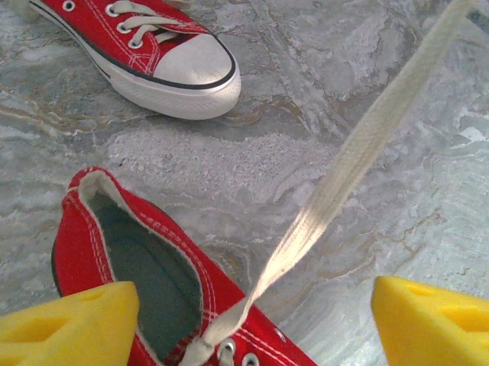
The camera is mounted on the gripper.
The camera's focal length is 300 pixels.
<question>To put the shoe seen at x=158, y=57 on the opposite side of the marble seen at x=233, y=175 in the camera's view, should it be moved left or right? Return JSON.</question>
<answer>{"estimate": "right"}</answer>
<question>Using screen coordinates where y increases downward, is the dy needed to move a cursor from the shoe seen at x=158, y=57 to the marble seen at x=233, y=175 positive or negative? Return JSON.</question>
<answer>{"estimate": "positive"}</answer>
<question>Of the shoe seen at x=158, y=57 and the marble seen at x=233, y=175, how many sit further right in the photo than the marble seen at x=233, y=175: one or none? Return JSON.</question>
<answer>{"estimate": "none"}</answer>
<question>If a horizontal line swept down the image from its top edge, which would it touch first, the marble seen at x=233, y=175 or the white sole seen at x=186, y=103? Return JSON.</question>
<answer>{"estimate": "the white sole"}</answer>
